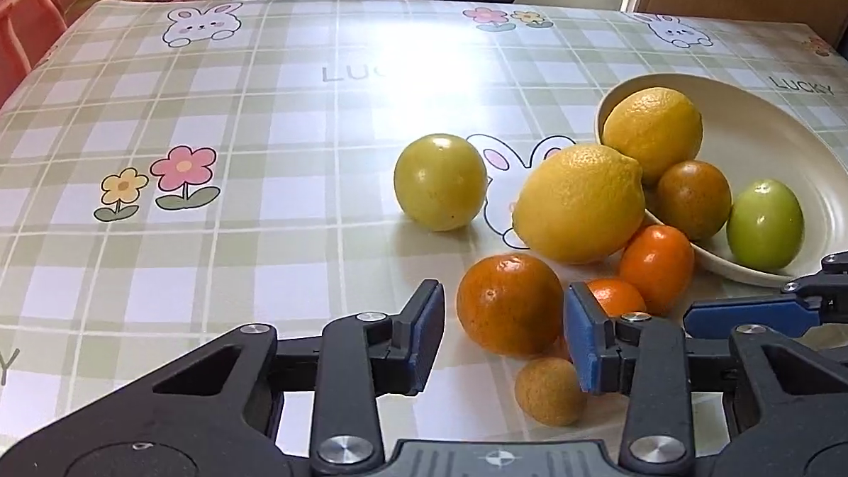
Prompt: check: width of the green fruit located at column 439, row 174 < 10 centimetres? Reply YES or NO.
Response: YES

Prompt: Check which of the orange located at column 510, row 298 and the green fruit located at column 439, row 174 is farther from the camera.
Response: the green fruit

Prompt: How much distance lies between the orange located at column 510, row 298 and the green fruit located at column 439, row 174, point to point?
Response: 7.2 centimetres

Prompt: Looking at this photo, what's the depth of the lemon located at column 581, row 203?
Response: 22.8 centimetres

